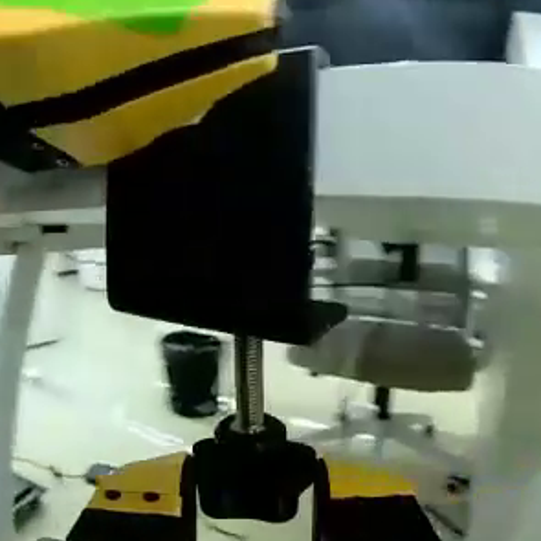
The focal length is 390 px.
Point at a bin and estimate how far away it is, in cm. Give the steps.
Pixel: (193, 371)
Edges: (165, 374), (219, 374)
Size in pixels = 219 - 165 = 54 px
Real size ~ 19.8 cm
Distance from the camera = focal length * real size / size in pixels = 390 * 19.8 / 54 = 143.0 cm
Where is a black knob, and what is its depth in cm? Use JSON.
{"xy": [252, 472], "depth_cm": 9.3}
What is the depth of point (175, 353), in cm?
134.6
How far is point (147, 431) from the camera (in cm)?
124.9
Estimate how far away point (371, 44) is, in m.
3.388
